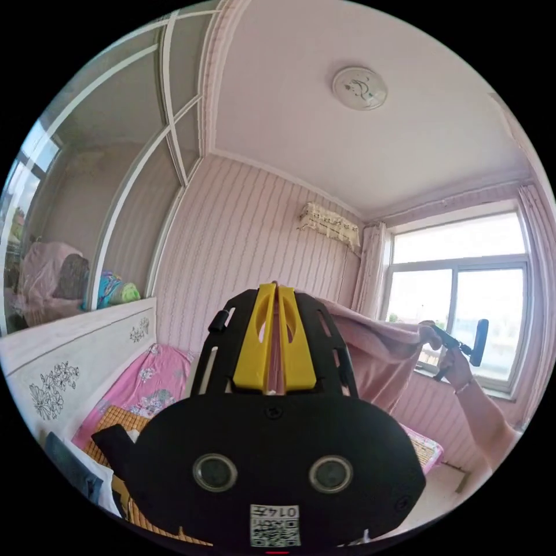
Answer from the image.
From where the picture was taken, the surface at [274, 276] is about 227.8 cm away.
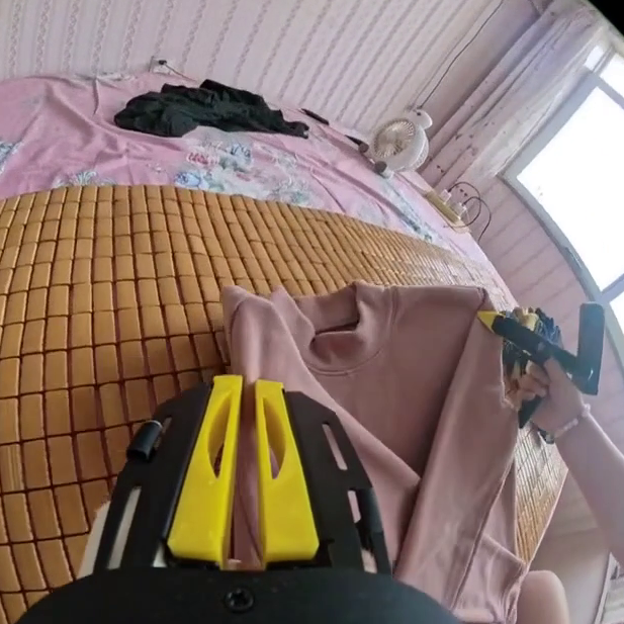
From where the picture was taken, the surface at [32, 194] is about 32.0 cm away.
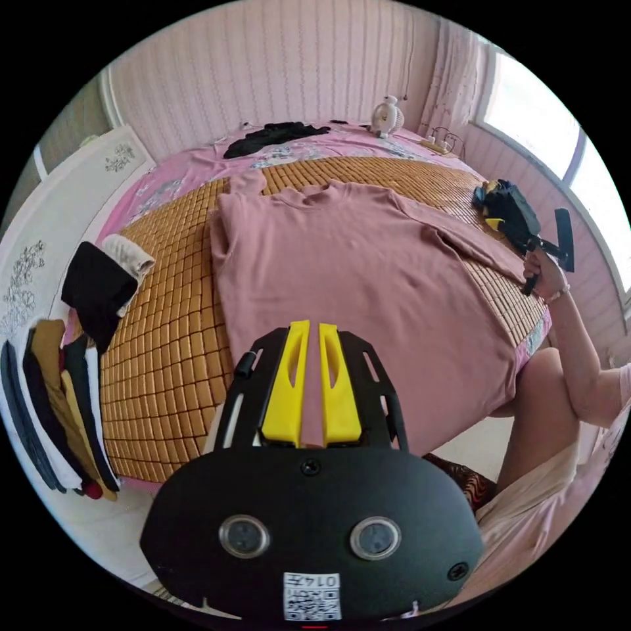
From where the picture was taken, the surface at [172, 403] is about 26.2 cm away.
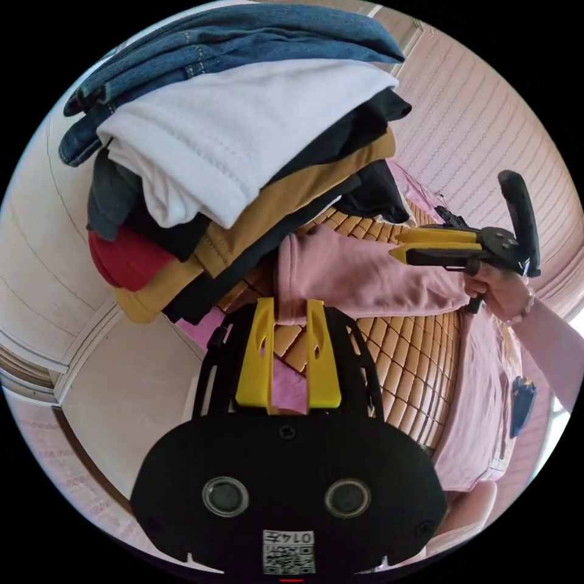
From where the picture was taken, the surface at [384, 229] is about 41.0 cm away.
